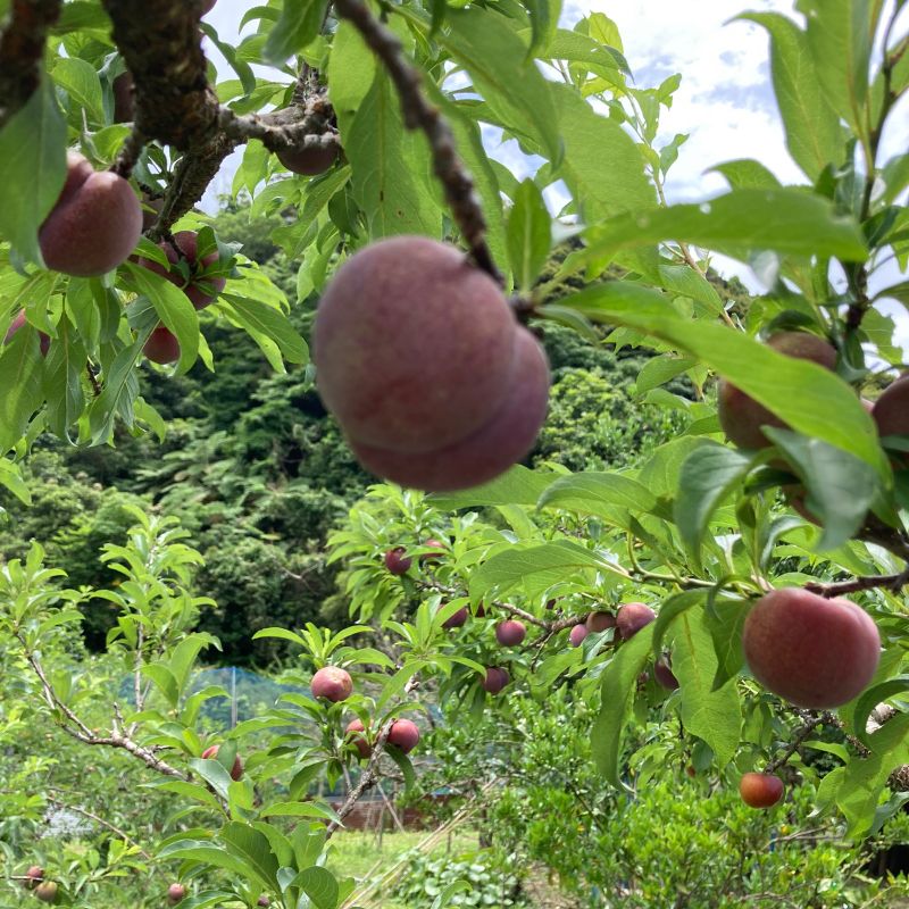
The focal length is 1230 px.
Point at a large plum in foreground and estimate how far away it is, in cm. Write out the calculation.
Location: (810, 648)
Opposite edges: (745, 624), (874, 670)
Size in the image = √((874 - 745)² + (670 - 624)²) = 137 px
Real size ≈ 5.1 cm
Depth = focal length · real size / size in the image = 1230 · 5.1 / 137 = 45.8 cm
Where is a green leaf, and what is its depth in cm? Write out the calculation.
Location: (747, 367)
Opposite edges: (590, 288), (887, 467)
Size in the image = √((887 - 590)² + (467 - 288)²) = 347 px
Real size ≈ 9.3 cm
Depth = focal length · real size / size in the image = 1230 · 9.3 / 347 = 33.0 cm
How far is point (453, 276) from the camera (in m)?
0.31
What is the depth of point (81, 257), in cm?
45.2
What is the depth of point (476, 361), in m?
0.30
